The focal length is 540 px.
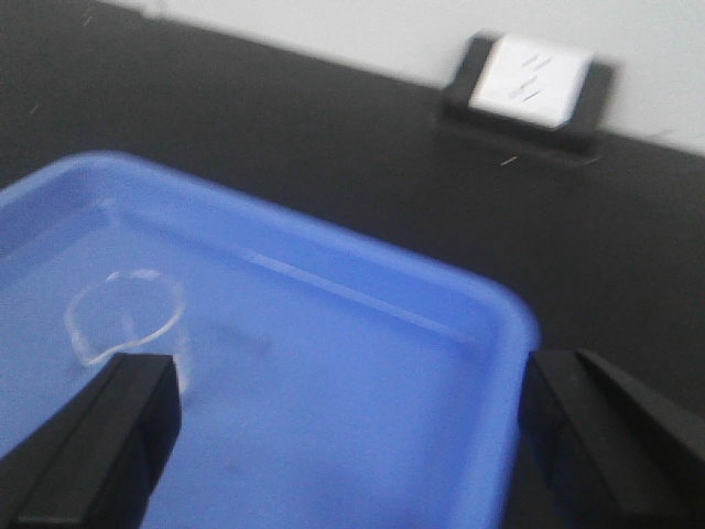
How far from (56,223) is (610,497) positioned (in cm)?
38.1

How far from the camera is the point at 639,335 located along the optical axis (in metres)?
0.34

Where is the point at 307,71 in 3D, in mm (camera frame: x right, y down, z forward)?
(-51, -205, 638)

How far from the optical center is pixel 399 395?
29.1cm

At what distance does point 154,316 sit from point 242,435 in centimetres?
9.5

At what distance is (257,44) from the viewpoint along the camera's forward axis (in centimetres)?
69.3

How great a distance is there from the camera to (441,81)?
0.63 metres

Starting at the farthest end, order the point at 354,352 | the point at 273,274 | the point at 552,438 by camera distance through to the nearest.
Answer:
the point at 273,274
the point at 354,352
the point at 552,438

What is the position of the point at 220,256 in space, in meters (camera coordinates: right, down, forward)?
(-0.087, 0.006, 0.361)

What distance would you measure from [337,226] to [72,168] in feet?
0.62

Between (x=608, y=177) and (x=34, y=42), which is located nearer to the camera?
(x=608, y=177)

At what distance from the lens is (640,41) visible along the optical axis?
20.66 inches

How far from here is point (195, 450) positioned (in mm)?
257

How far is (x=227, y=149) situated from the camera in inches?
18.82

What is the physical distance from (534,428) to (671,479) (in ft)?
0.10

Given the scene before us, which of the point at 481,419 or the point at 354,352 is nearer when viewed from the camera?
the point at 481,419

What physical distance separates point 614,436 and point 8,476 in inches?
3.43

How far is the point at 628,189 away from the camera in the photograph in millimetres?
484

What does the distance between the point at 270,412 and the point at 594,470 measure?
0.22 metres

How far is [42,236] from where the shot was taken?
14.27 inches

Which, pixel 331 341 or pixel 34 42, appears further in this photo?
pixel 34 42

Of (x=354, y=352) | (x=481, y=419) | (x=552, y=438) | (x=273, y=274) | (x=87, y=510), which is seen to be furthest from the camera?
(x=273, y=274)

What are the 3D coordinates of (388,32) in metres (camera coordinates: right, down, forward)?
(0.042, -0.246, 0.629)
